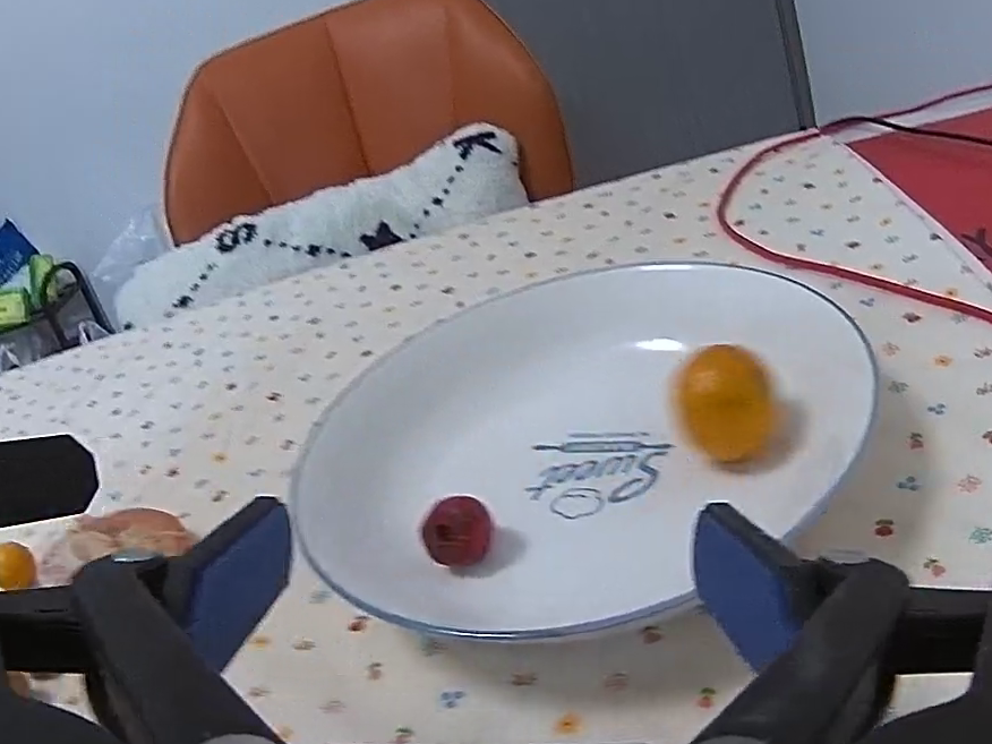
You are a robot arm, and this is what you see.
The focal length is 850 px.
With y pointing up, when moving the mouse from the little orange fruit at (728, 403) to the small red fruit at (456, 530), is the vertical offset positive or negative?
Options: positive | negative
negative
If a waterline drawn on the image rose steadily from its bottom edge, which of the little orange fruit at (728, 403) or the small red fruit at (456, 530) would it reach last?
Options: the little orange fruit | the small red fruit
the little orange fruit
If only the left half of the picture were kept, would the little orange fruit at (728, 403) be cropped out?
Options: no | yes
yes
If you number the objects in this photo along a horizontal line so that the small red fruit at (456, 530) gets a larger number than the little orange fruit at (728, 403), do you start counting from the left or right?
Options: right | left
right
